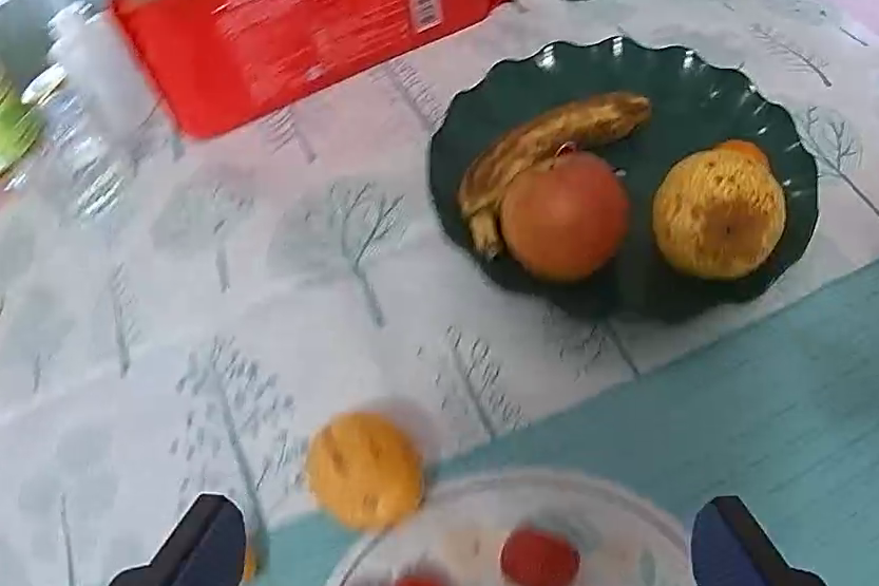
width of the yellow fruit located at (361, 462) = 5.3 cm
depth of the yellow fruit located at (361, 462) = 26.5 cm
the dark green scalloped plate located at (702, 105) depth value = 39.7 cm
